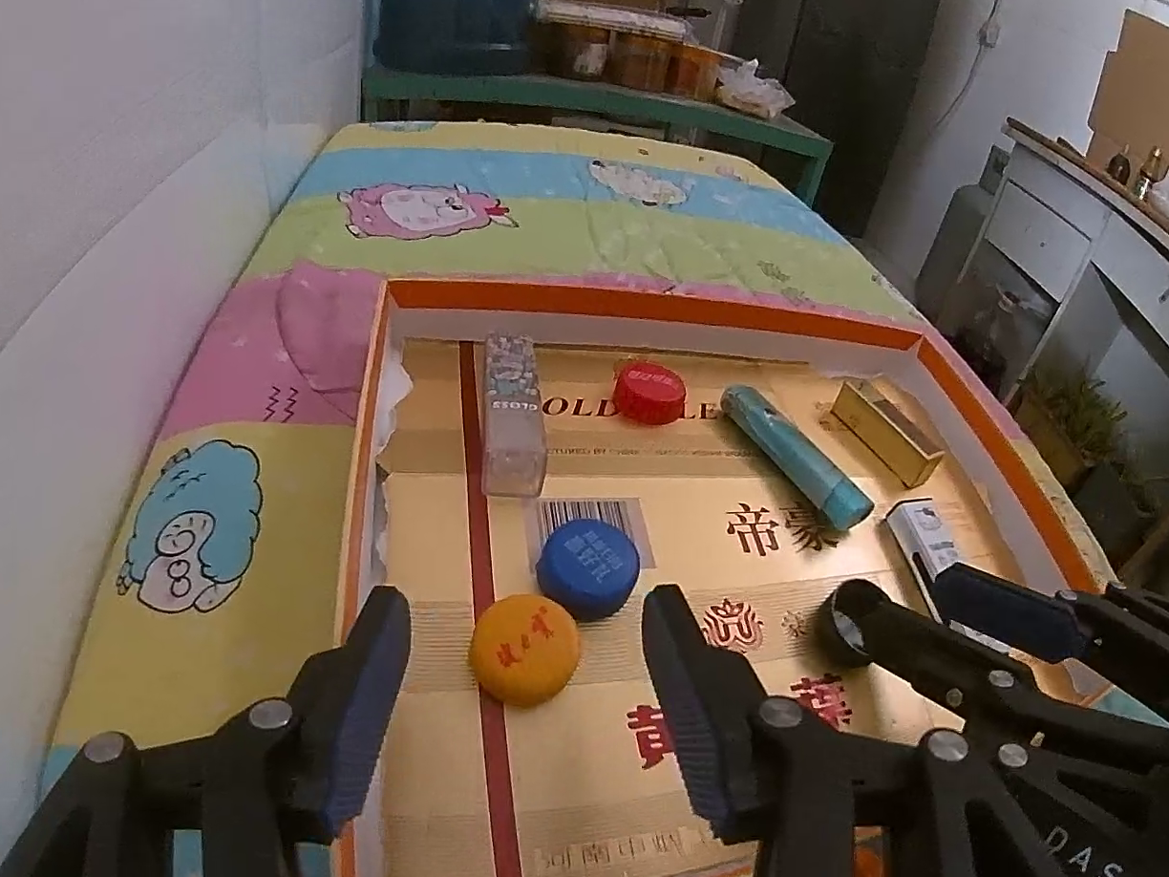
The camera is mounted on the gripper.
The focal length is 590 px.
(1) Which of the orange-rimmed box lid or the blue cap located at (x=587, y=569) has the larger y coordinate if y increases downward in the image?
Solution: the blue cap
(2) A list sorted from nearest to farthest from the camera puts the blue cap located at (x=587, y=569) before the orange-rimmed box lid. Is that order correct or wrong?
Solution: correct
